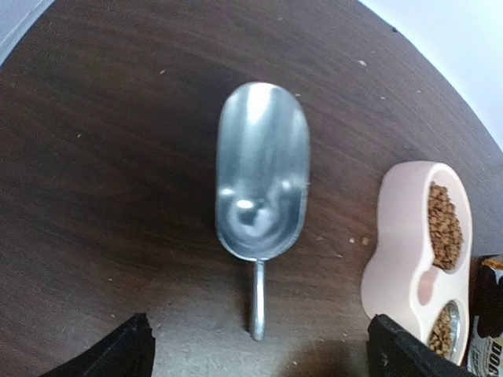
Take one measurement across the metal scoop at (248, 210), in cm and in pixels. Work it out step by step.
True size ~ 5.8 cm
Edge pixels: (215, 210), (305, 212)
Apparent size = sqrt((305 - 215)**2 + (212 - 210)**2) = 90 px
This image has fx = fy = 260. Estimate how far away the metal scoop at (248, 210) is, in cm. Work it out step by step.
Depth = focal length * true size / apparent size = 260 * 5.8 / 90 = 16.8 cm
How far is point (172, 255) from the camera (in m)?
0.176
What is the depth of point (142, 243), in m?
0.169
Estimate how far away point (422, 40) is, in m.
0.405
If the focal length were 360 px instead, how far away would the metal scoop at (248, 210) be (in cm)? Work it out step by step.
Depth = focal length * true size / apparent size = 360 * 5.8 / 90 = 23.2 cm
